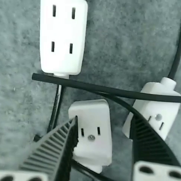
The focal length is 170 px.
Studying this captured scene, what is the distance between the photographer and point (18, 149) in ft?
0.526

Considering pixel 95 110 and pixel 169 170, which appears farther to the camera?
pixel 95 110

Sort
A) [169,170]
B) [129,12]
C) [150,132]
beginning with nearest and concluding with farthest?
[169,170]
[150,132]
[129,12]

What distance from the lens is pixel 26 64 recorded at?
13.9 cm

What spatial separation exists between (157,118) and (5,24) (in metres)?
0.139

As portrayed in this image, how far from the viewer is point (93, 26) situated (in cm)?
14.2

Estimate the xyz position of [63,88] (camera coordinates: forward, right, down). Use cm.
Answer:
(14.6, -2.3, -0.2)

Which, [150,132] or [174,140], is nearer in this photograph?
[150,132]

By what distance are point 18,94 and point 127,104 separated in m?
0.091

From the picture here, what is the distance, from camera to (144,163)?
76 millimetres

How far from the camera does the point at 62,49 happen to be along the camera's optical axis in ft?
0.403

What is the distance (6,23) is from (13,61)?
2.8 centimetres

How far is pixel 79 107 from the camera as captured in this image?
0.132 meters

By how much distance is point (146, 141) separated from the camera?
0.096m

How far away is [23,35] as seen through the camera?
133 millimetres

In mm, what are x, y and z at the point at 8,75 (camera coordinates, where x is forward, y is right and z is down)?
(140, -67, -12)

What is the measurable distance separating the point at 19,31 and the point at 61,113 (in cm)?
7.4
